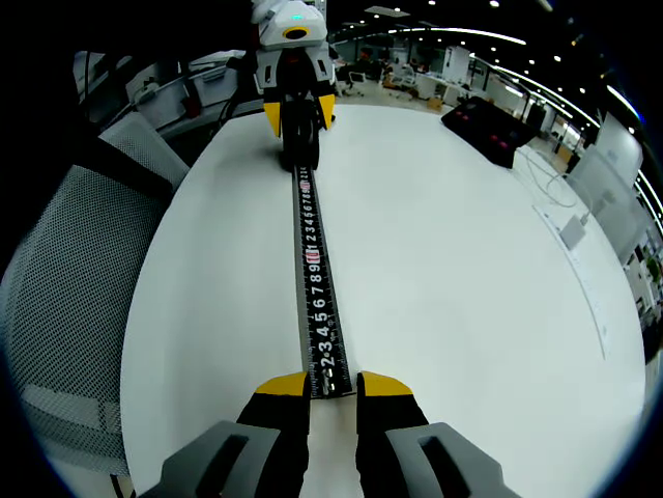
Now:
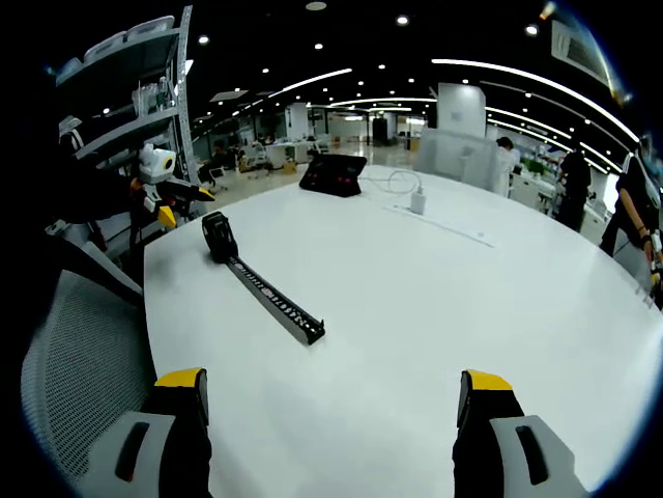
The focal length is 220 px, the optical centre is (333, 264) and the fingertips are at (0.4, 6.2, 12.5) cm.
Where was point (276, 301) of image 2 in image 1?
[313, 273]
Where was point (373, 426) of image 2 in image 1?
out of view
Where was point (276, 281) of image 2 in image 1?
[339, 235]
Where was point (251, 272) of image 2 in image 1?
[314, 204]
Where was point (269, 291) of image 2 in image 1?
[318, 253]
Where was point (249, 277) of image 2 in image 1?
[305, 212]
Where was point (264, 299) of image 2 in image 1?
[300, 259]
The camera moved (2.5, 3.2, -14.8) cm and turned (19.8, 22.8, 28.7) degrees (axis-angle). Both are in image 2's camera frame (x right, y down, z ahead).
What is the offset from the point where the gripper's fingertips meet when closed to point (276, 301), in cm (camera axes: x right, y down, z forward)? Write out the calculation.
In image 1: (313, 273)
Lens distortion: small
Corrected for the turn = (313, 273) rotated by (-19.8, -22.8, -28.7) degrees = (243, 393)
Disparity in y = 393 - 301 = 92 px
Pixels from centre = 393 - 264 = 129 px
Depth = (focal length * move down - pixels from centre * move ahead) / disparity = (220 * 3.2 - 129 * (-14.8)) / 92 = (704 - (-1909.2)) / 92 = 2613.2 / 92 = 28.4 cm
Right of the camera ~ -7.6 cm
Down from the camera ~ 4.9 cm
From the fingertips = (right, down, depth) - fingertips = (-7.6, 4.9, 28.4) - (0.4, 6.2, 12.5) = (-8.0, -1.3, 15.9) cm
Between the fingers? no
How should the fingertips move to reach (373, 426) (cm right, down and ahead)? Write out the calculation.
In image 1: out of view, so can't triangulate
Depth ~ 15.2 cm
Right of the camera ~ 3.5 cm
Down from the camera ~ 14.1 cm
From the fingertips = (right, down, depth) - fingertips = (3.5, 14.1, 15.2) - (0.4, 6.2, 12.5) = (3.1, 7.9, 2.7) cm
Between the fingers? no
